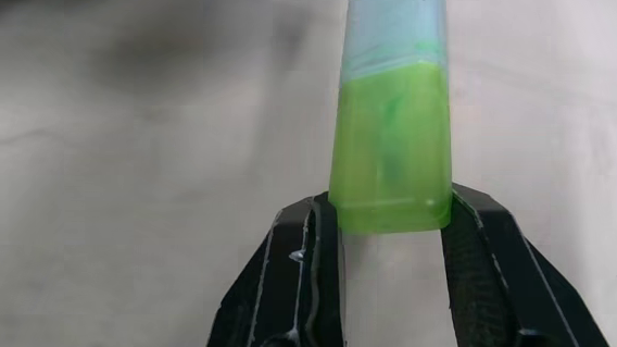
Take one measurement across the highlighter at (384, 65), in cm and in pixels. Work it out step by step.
Real size: about 2.4 cm
Edge pixels: (341, 65), (446, 65)
Size in pixels = 446 - 341 = 105 px
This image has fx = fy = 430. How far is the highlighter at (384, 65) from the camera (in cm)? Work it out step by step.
Depth = focal length * real size / size in pixels = 430 * 2.4 / 105 = 9.8 cm
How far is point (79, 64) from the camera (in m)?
0.143
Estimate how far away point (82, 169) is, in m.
0.124
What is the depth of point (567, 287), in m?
0.063
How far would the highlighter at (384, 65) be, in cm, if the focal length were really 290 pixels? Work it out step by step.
Depth = focal length * real size / size in pixels = 290 * 2.4 / 105 = 6.6 cm
